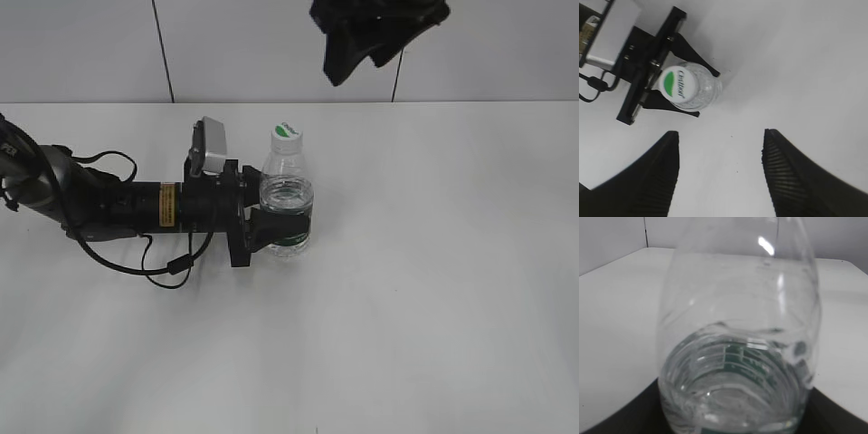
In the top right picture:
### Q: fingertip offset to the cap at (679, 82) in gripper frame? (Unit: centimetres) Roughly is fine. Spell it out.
Left: three centimetres / up: one centimetre / forward: eight centimetres

